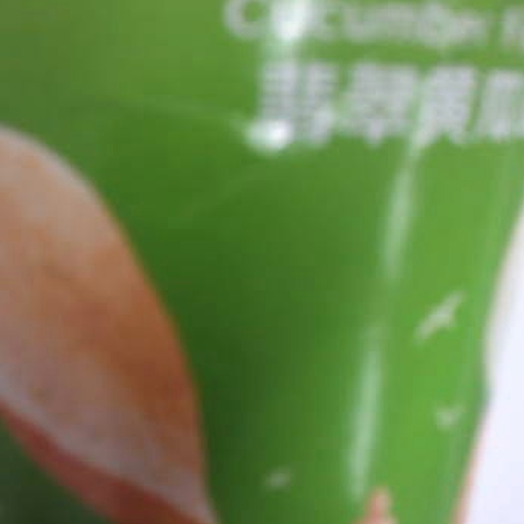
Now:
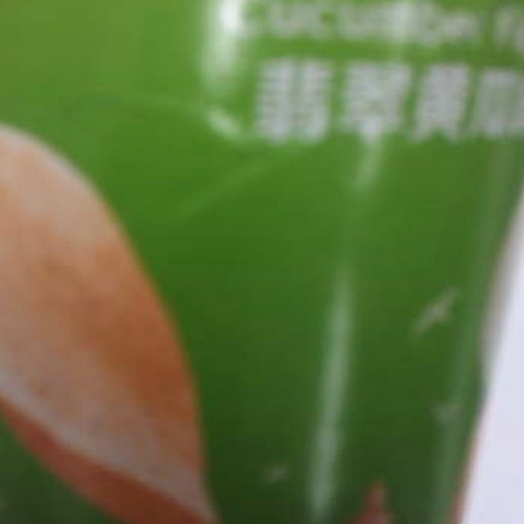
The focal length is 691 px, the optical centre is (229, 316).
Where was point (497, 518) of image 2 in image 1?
out of view
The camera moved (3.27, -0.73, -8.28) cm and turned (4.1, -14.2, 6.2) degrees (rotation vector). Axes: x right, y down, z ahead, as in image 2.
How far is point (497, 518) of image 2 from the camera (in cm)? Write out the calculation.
Same point in image 1: out of view, so can't triangulate
Depth ≈ 25.5 cm
